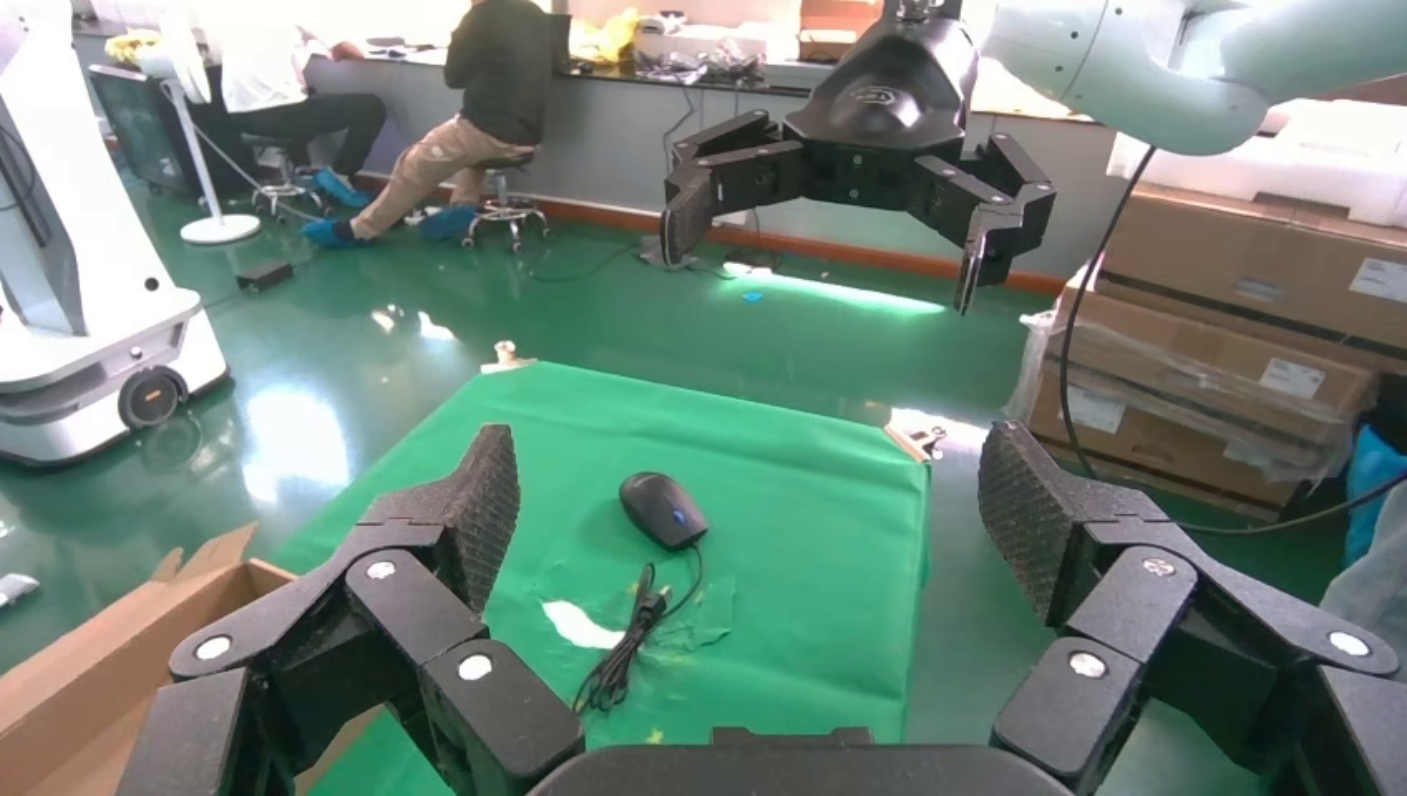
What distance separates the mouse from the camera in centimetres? About 70.9 centimetres
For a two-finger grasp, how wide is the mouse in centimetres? About 5.7 centimetres
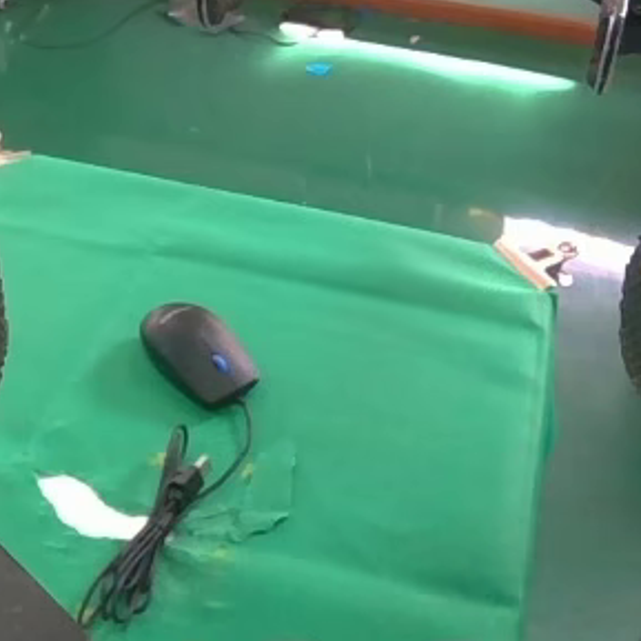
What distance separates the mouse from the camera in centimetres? About 70.8 centimetres
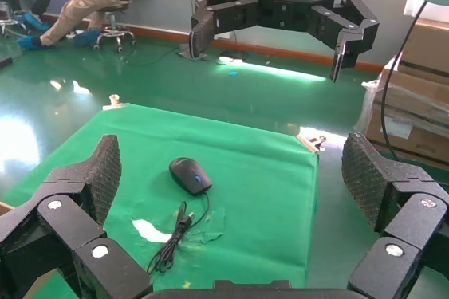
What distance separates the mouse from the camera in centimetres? About 70.8 centimetres
